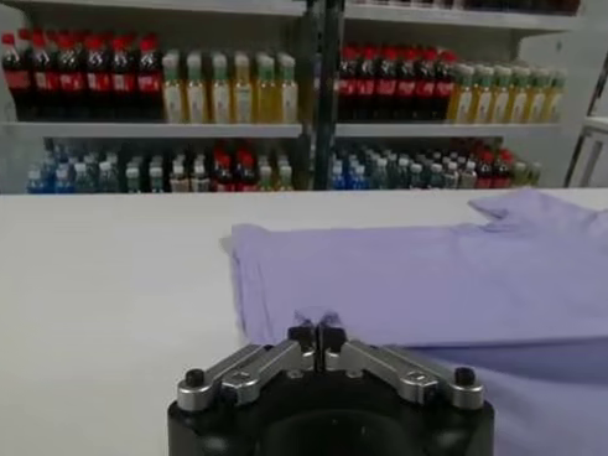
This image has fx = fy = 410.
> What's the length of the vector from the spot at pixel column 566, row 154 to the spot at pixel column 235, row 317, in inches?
64.2 in
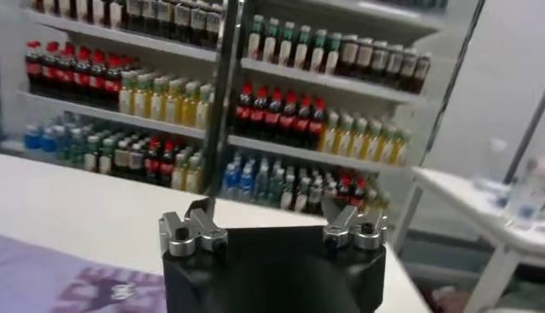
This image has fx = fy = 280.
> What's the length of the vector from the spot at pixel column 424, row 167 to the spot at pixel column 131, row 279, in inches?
49.9 in
